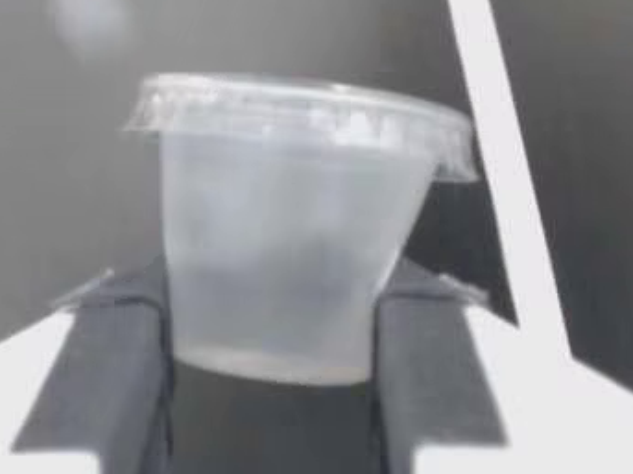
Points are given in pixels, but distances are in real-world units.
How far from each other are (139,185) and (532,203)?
3.75 inches

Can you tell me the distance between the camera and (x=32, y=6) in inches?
13.55

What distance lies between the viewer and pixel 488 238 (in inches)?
10.02

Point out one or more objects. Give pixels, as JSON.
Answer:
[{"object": "cup", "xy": [298, 251]}]

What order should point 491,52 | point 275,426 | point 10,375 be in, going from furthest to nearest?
point 491,52 → point 275,426 → point 10,375

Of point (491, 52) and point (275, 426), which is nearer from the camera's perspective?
point (275, 426)

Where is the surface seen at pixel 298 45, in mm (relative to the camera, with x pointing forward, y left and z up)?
(305, 5, 49)

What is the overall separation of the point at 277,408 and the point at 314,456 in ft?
0.047

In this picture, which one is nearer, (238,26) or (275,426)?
(275,426)

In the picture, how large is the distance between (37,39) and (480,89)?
130 millimetres

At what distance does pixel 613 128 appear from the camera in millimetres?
265

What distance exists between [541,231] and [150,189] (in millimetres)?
95

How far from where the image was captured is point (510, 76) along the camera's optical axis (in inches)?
11.12

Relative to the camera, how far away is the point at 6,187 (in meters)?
0.299

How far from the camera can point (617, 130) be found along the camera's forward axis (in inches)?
10.42

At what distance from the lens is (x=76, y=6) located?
0.338 meters

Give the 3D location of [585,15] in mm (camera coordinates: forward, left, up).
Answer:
(289, -65, 53)

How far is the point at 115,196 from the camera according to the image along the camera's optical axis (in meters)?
0.288
